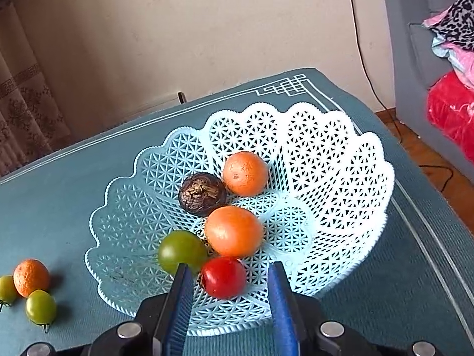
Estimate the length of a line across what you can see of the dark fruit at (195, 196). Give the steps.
Real span ≈ 4.0 cm
Edges: (181, 206), (221, 181)
Span in the image = √((221 - 181)² + (206 - 181)²) = 47 px
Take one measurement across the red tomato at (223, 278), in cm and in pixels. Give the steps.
Real span ≈ 2.8 cm
Edges: (223, 257), (223, 299)
Span in the image = 299 - 257 = 42 px
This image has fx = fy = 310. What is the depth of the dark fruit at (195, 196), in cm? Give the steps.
Distance = focal length · real span / span in the image = 310 · 4.0 / 47 = 26.4 cm
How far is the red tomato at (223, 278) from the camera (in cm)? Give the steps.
Distance = focal length · real span / span in the image = 310 · 2.8 / 42 = 20.7 cm
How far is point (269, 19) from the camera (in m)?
1.243
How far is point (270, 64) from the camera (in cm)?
136.8
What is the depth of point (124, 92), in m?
1.356
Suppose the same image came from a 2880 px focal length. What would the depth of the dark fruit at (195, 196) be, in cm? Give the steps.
Distance = focal length · real span / span in the image = 2880 · 4.0 / 47 = 245.1 cm
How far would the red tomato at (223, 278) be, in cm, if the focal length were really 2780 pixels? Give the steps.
Distance = focal length · real span / span in the image = 2780 · 2.8 / 42 = 185.3 cm
